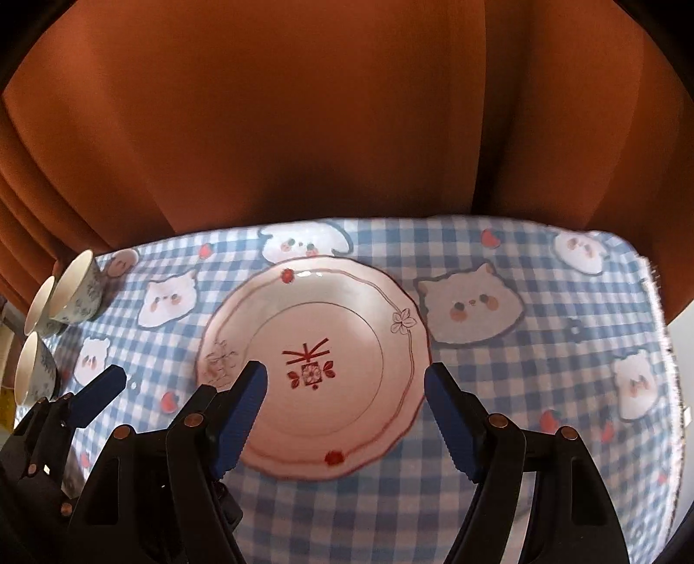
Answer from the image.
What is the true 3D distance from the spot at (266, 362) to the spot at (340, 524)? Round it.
about 14cm
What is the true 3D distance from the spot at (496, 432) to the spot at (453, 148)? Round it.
about 23cm
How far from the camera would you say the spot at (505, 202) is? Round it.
about 25cm
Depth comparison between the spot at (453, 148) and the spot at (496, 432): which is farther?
the spot at (453, 148)
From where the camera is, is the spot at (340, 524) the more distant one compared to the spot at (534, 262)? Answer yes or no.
no
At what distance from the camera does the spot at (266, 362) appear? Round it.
about 21cm
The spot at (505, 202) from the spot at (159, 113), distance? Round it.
about 39cm
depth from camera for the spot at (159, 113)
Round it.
about 17cm
